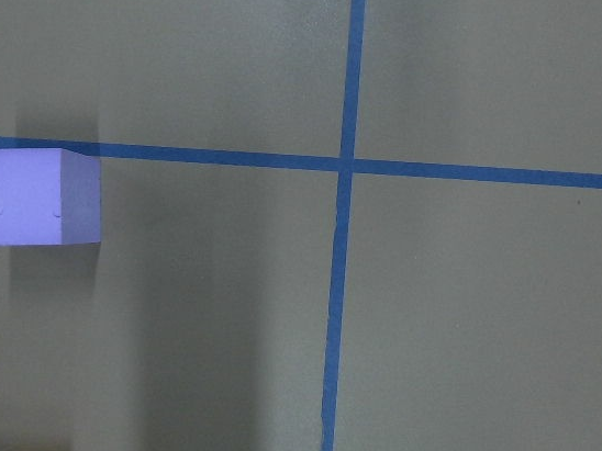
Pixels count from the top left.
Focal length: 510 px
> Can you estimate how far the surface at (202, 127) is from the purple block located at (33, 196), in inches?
4.9 in
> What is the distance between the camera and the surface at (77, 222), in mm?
333 mm
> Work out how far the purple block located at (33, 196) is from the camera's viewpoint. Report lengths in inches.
12.2 in
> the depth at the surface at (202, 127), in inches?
14.5 in
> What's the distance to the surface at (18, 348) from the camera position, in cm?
37.0 cm
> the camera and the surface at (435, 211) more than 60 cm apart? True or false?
false
